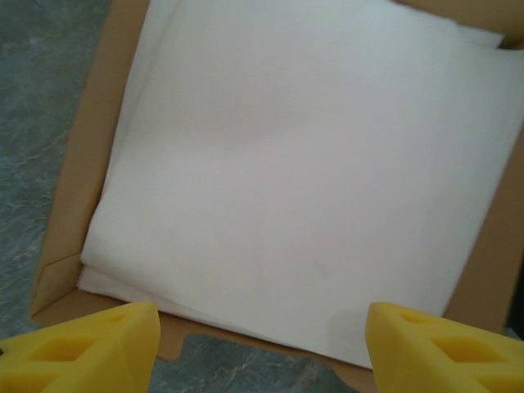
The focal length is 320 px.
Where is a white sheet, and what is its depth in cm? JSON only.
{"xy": [304, 178], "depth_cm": 17.4}
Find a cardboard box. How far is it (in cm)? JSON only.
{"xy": [481, 300], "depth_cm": 16.4}
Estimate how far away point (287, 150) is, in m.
0.173
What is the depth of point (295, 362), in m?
0.198
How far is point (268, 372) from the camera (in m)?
0.196
